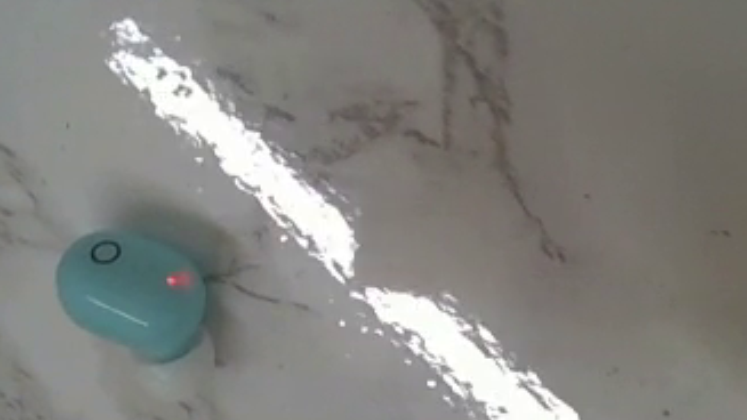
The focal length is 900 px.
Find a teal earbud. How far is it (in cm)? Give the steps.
Pixel: (131, 288)
Edges: (62, 257), (202, 323)
Apparent size = sqrt((202 - 62)^2 + (323 - 257)^2) = 155 px
Actual size: about 2.2 cm
Distance = focal length * actual size / apparent size = 900 * 2.2 / 155 = 12.8 cm
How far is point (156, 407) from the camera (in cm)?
14.5
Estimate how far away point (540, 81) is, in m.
0.110
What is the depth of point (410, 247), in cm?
12.3
